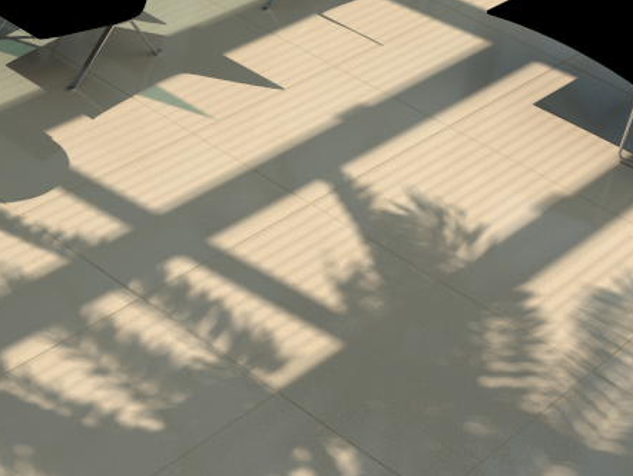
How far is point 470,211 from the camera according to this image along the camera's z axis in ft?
21.0

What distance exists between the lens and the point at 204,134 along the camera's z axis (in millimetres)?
6696

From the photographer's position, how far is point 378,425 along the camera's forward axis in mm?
5051

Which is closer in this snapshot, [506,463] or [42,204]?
[506,463]

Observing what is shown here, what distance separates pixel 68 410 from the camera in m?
4.90

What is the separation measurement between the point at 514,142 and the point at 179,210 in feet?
6.41

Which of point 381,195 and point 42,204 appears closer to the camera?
point 42,204

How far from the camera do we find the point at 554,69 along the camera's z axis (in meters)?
7.71

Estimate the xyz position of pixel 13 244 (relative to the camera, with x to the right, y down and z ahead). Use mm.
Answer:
(-1382, 28, 5742)

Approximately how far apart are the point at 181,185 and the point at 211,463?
1.91m

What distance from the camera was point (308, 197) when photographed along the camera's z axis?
633cm

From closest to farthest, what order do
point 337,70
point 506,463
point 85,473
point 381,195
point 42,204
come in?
point 85,473, point 506,463, point 42,204, point 381,195, point 337,70

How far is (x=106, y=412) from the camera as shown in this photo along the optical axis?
16.1 feet

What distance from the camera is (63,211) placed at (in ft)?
19.7

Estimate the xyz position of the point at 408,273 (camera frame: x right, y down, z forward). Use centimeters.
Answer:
(43, 17, 592)

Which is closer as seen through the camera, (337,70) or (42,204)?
(42,204)

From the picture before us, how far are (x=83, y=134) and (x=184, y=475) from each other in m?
2.45

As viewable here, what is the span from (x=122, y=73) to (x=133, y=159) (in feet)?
2.78

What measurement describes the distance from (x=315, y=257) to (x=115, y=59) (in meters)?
2.00

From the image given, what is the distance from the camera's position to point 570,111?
733 centimetres

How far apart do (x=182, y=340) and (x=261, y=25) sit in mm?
2927

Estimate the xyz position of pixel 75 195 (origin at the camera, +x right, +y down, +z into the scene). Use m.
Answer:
(-1.16, -0.20, 6.11)

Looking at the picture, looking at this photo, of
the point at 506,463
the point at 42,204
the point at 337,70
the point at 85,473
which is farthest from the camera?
the point at 337,70
